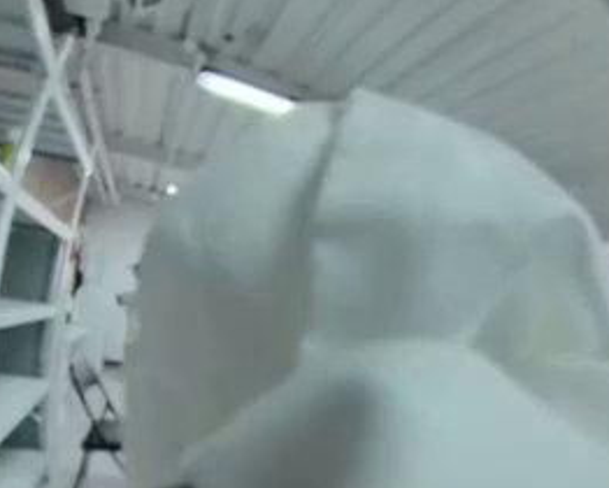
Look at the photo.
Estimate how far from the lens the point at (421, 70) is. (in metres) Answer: 2.25m from the camera.
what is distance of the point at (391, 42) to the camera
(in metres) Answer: Around 2.07m.
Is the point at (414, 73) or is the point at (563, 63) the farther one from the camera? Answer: The point at (414, 73) lies farther out.
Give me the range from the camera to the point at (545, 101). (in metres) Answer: The camera is 2.14m from the point at (545, 101).
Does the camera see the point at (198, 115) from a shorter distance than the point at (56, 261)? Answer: no
